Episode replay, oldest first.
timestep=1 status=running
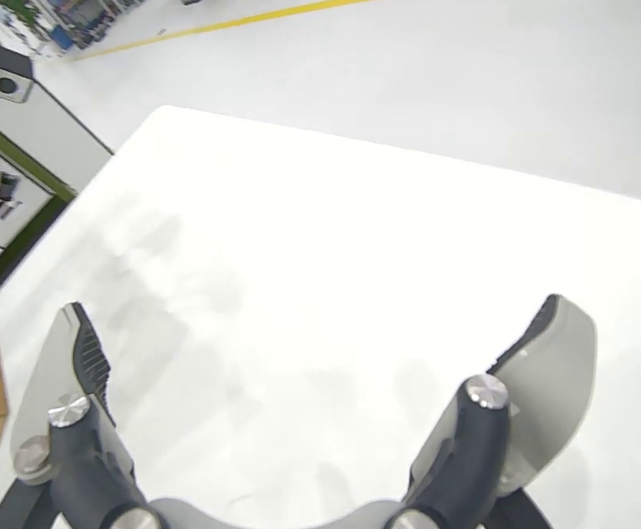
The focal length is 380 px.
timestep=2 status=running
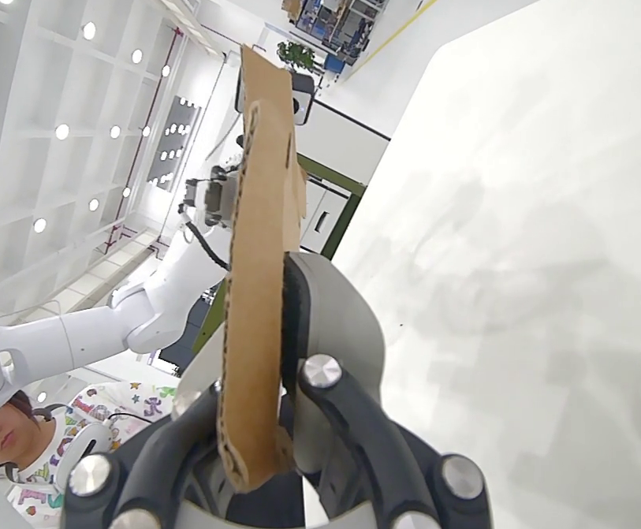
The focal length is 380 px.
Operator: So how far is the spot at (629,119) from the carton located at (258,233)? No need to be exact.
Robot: About 26 centimeters apart.
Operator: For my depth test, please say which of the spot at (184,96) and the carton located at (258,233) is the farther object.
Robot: It would be the spot at (184,96).
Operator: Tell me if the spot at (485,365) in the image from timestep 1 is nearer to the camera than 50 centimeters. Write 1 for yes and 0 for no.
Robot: 1
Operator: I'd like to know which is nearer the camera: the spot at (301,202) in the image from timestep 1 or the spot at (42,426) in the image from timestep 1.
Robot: The nearer one is the spot at (42,426) in the image from timestep 1.
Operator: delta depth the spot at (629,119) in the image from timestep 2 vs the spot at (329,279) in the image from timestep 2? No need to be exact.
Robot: The spot at (629,119) in the image from timestep 2 is 13 centimeters farther back.
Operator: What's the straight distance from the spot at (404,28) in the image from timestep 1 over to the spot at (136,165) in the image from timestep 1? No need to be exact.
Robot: The distance is about 151 centimeters.
